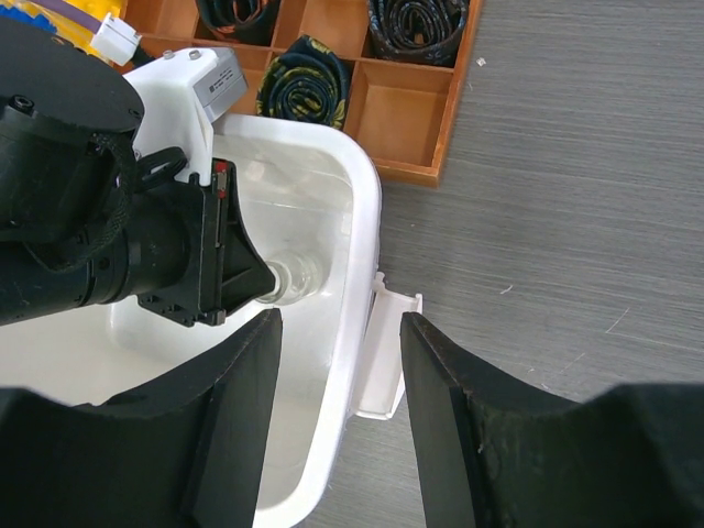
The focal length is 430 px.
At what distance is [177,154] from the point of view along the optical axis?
0.764 feet

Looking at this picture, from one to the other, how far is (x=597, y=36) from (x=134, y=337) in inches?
21.08

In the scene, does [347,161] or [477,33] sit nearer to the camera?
[347,161]

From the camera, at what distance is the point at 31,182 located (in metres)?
0.139

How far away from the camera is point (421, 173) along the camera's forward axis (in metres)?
0.356

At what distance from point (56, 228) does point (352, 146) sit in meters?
0.144

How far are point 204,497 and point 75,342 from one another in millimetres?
455

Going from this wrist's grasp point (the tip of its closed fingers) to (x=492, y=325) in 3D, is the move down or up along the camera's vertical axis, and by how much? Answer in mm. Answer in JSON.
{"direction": "down", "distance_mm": 32}

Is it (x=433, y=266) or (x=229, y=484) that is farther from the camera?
(x=433, y=266)

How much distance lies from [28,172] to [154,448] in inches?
4.96

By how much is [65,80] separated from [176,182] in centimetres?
10.6

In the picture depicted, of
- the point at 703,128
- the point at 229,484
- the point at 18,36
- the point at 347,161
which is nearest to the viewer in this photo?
the point at 229,484

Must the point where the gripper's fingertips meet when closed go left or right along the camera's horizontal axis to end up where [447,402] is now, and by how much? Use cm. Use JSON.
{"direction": "right", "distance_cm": 2.1}

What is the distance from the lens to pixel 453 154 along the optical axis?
398 millimetres

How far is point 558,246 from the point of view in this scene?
1.228 ft

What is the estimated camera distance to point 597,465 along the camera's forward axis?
0.039 metres

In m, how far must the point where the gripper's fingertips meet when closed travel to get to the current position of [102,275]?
0.118

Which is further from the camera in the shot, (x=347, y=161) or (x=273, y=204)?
(x=273, y=204)

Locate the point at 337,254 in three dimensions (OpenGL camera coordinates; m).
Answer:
(-0.009, 0.014, -0.414)

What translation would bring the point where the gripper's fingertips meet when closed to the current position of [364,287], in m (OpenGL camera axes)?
(0.012, 0.008, -0.081)

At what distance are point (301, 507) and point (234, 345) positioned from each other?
0.544ft

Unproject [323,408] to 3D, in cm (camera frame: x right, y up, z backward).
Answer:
(-1.2, -7.6, -23.4)

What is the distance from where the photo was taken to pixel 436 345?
10.6cm

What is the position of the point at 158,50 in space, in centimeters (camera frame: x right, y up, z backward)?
(-19.5, 22.8, -44.5)

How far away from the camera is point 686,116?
14.02 inches

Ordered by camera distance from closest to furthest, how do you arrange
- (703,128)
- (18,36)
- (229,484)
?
(229,484)
(18,36)
(703,128)

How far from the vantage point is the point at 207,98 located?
8.91 inches
